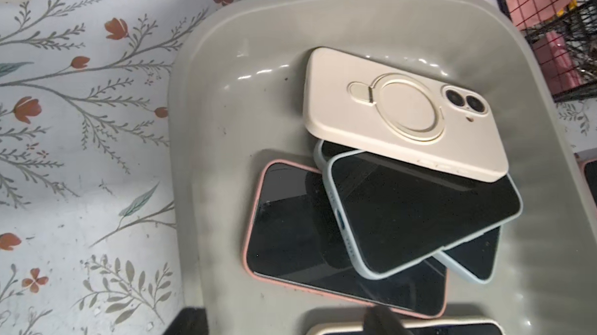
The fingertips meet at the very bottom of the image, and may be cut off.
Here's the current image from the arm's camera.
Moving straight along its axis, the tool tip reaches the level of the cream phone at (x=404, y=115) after 15.4 centimetres.
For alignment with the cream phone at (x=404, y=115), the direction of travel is right.
